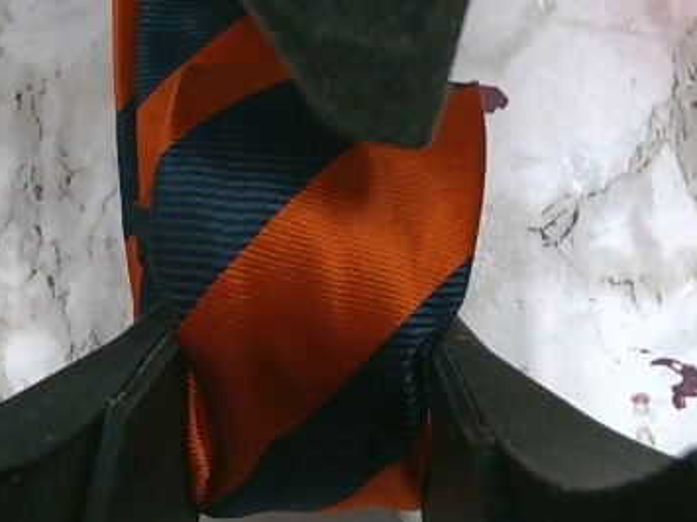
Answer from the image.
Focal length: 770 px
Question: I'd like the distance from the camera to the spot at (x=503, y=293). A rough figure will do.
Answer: That's 17 cm.

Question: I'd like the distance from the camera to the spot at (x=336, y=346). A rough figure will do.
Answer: That's 11 cm.

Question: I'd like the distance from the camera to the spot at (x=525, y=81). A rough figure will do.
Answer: That's 18 cm.

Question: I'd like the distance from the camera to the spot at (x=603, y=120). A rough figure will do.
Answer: That's 18 cm.

